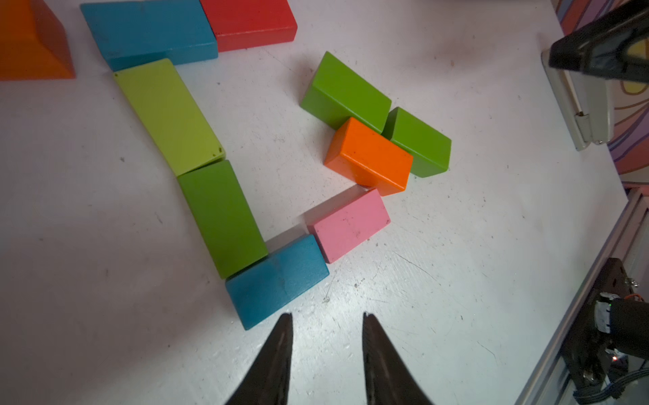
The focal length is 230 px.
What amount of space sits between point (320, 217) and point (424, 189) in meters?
0.11

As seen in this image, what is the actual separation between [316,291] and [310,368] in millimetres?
47

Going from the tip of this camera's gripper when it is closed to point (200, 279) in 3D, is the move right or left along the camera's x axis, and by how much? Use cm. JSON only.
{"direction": "left", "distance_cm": 7.5}

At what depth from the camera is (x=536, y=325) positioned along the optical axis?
258 mm

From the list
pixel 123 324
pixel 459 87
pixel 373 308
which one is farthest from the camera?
pixel 459 87

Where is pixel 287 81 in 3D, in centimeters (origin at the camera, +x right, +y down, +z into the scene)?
(-2.9, -8.4, 17.3)

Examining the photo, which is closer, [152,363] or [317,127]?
[152,363]

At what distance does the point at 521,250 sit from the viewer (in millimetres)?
264

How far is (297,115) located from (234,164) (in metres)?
0.06

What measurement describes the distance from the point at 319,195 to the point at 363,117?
0.06 m

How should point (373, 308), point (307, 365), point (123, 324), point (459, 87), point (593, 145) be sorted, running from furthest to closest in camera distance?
point (593, 145)
point (459, 87)
point (373, 308)
point (307, 365)
point (123, 324)

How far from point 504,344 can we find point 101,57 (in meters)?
0.40

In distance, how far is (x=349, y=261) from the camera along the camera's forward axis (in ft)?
0.58

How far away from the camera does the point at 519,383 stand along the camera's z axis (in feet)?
0.77

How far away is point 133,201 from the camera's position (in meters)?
0.13

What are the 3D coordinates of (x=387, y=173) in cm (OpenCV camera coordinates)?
(4.5, -1.8, 16.6)

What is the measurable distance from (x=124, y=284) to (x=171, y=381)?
0.183 feet

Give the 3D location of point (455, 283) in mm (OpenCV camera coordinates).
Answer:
(124, 76, 217)

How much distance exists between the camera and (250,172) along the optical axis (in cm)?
15.4

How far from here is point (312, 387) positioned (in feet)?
0.50

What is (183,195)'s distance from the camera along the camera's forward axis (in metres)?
0.14

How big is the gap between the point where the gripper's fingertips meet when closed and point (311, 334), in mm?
74

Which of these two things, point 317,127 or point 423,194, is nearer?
point 317,127

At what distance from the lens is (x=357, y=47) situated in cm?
20.4

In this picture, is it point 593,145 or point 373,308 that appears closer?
point 373,308

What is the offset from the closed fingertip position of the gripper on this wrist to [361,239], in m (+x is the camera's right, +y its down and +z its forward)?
(0.026, -0.023, 0.070)

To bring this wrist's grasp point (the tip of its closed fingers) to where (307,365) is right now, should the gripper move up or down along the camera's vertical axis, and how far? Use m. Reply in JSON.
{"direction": "down", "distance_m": 0.055}
